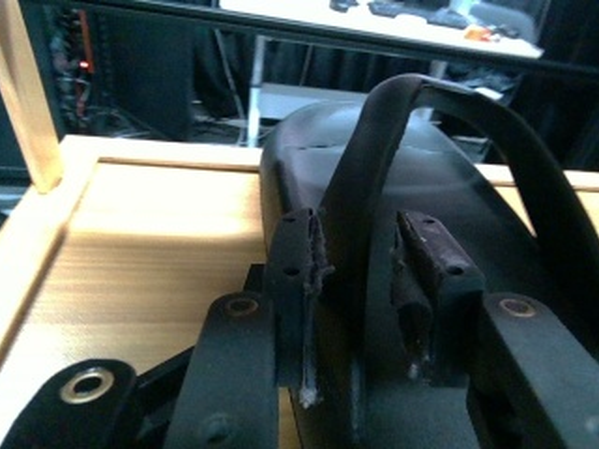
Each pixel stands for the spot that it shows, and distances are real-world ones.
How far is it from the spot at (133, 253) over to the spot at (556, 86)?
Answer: 140.3 centimetres
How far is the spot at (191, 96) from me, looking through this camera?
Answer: 152.4 centimetres
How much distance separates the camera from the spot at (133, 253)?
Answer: 16.3 centimetres
